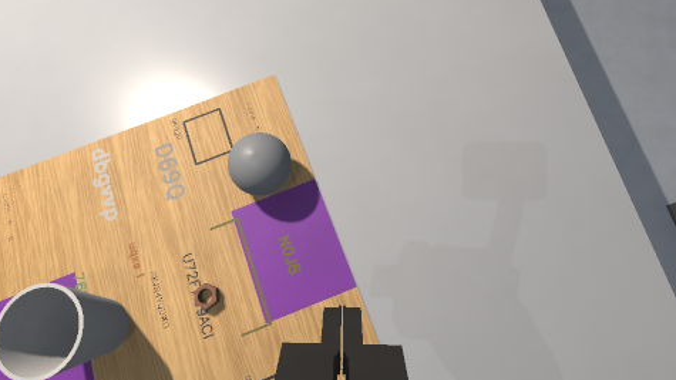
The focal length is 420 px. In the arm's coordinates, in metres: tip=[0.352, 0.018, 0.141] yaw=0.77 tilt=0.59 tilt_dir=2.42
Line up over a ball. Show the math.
Ball: at (259, 164)
Spot straight below the gripper: (355, 311)
Gap right in the picture ~ -0.079 m
Gap up in the picture ~ 0.115 m
Picture right, in the arm's axes = (cos(yaw), sin(yaw)) = (cos(0.77), sin(0.77)) = (0.718, 0.696)
Picture up, in the arm's axes = (-sin(yaw), cos(yaw)) = (-0.696, 0.718)
Move = gap right * picture right + gap up * picture up = -0.079 * (0.718, 0.696) + 0.115 * (-0.696, 0.718) = (-0.137, 0.028) m
Target = tip + move = (0.352, 0.018) + (-0.137, 0.028) = (0.215, 0.046) m
Length of the move = sqrt((-0.137)**2 + 0.028**2) = 0.140 m
Lined up before moving (within 0.02 m)? 0.140 >= 0.02, so no
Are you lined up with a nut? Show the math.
Nut: at (201, 291)
Spot straight below the gripper: (355, 311)
Gap right in the picture ~ -0.134 m
Gap up in the picture ~ 0.014 m
Picture right, in the arm's axes = (cos(yaw), sin(yaw)) = (cos(0.77), sin(0.77)) = (0.718, 0.696)
Picture up, in the arm's axes = (-sin(yaw), cos(yaw)) = (-0.696, 0.718)
Move = gap right * picture right + gap up * picture up = -0.134 * (0.718, 0.696) + 0.014 * (-0.696, 0.718) = (-0.106, -0.083) m
Target = tip + move = (0.352, 0.018) + (-0.106, -0.083) = (0.246, -0.065) m
Length of the move = sqrt((-0.106)**2 + (-0.083)**2) = 0.135 m
Lined up (within 0.02 m)? 0.135 >= 0.02, so no
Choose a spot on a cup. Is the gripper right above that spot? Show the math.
Cup: at (53, 330)
Spot straight below the gripper: (355, 311)
Gap right in the picture ~ -0.246 m
Gap up in the picture ~ -0.021 m
Picture right, in the arm's axes = (cos(yaw), sin(yaw)) = (cos(0.77), sin(0.77)) = (0.718, 0.696)
Picture up, in the arm's axes = (-sin(yaw), cos(yaw)) = (-0.696, 0.718)
Move = gap right * picture right + gap up * picture up = -0.246 * (0.718, 0.696) + (-0.021) * (-0.696, 0.718) = (-0.162, -0.186) m
Target = tip + move = (0.352, 0.018) + (-0.162, -0.186) = (0.190, -0.168) m
Length of the move = sqrt((-0.162)**2 + (-0.186)**2) = 0.247 m
Lined up (within 0.02 m)? 0.247 >= 0.02, so no
